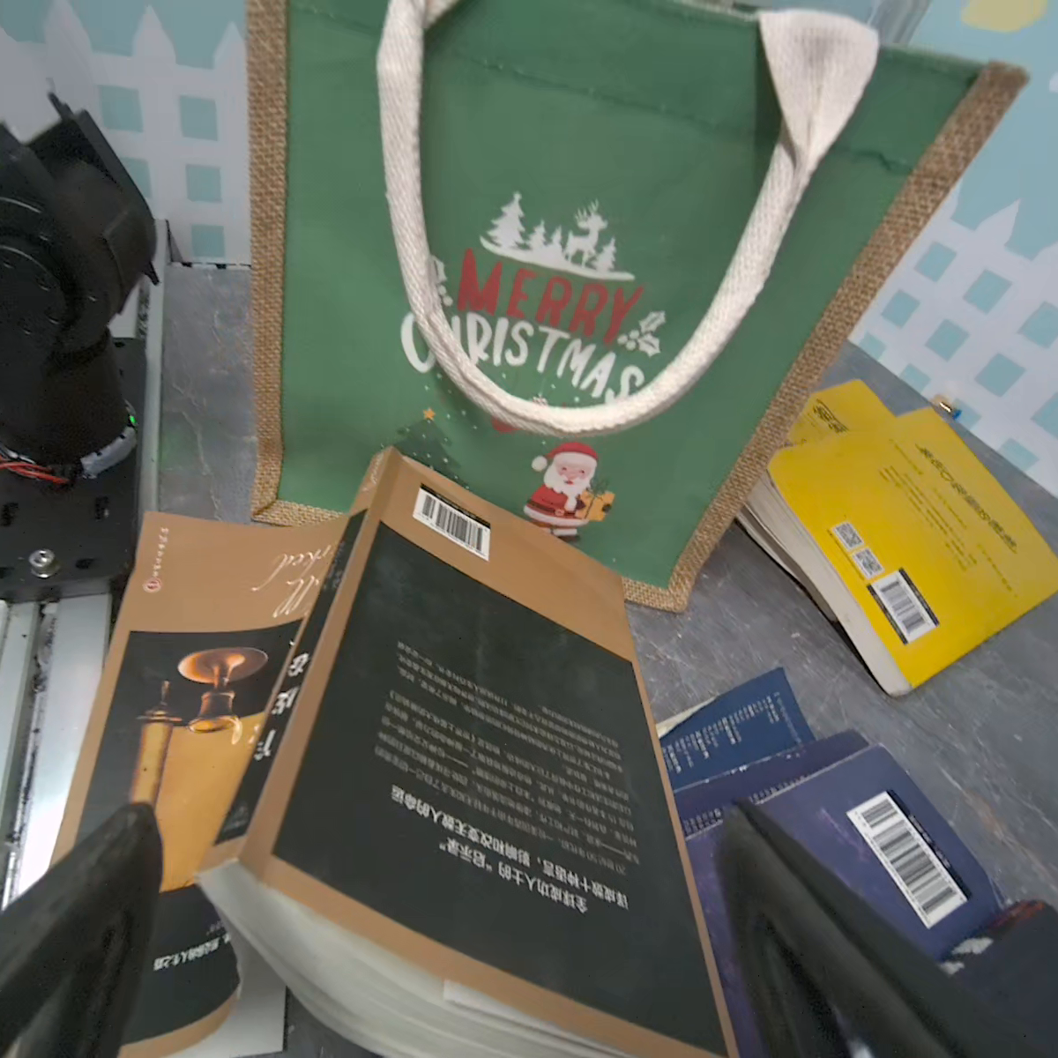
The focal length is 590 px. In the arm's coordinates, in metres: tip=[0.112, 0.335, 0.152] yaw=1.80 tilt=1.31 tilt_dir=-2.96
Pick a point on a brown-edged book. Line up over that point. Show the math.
Brown-edged book: at (480, 734)
Spot straight below the gripper: (399, 951)
Gap right in the picture ≈ 0.025 m
Gap up in the picture ≈ 0.060 m
Picture right, in the arm's axes = (cos(yaw), sin(yaw)) = (cos(1.80), sin(1.80)) = (-0.227, 0.974)
Picture up, in the arm's axes = (-sin(yaw), cos(yaw)) = (-0.974, -0.227)
Move = gap right * picture right + gap up * picture up = 0.025 * (-0.227, 0.974) + 0.060 * (-0.974, -0.227) = (-0.064, 0.011) m
New position = tip + move = (0.112, 0.335) + (-0.064, 0.011) = (0.048, 0.346) m
Length of the move = sqrt((-0.064)^2 + 0.011^2) = 0.065 m
Already lined up (within 0.02 m)? 0.065 >= 0.02, so no
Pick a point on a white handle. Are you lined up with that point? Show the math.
White handle: at (411, 183)
Spot straight below the gripper: (399, 951)
Gap right in the picture ≈ -0.019 m, ignoring height (the point only appears right of the landing spot because of the viewpoint)
Gap up in the picture ≈ 0.190 m
Picture right, in the arm's axes = (cos(yaw), sin(yaw)) = (cos(1.80), sin(1.80)) = (-0.227, 0.974)
Picture up, in the arm's axes = (-sin(yaw), cos(yaw)) = (-0.974, -0.227)
Move = gap right * picture right + gap up * picture up = -0.019 * (-0.227, 0.974) + 0.190 * (-0.974, -0.227) = (-0.181, -0.062) m
New position = tip + move = (0.112, 0.335) + (-0.181, -0.062) = (-0.069, 0.273) m
Length of the move = sqrt((-0.181)^2 + (-0.062)^2) = 0.191 m
Lined up (within 0.02 m)? 0.191 >= 0.02, so no
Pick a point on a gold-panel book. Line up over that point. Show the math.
Gold-panel book: at (195, 697)
Spot straight below the gripper: (399, 951)
Gap right in the picture ≈ -0.082 m
Gap up in the picture ≈ 0.101 m
Picture right, in the arm's axes = (cos(yaw), sin(yaw)) = (cos(1.80), sin(1.80)) = (-0.227, 0.974)
Picture up, in the arm's axes = (-sin(yaw), cos(yaw)) = (-0.974, -0.227)
Move = gap right * picture right + gap up * picture up = -0.082 * (-0.227, 0.974) + 0.101 * (-0.974, -0.227) = (-0.080, -0.103) m
New position = tip + move = (0.112, 0.335) + (-0.080, -0.103) = (0.032, 0.232) m
Length of the move = sqrt((-0.080)^2 + (-0.103)^2) = 0.130 m
Already lined up (within 0.02 m)? 0.130 >= 0.02, so no
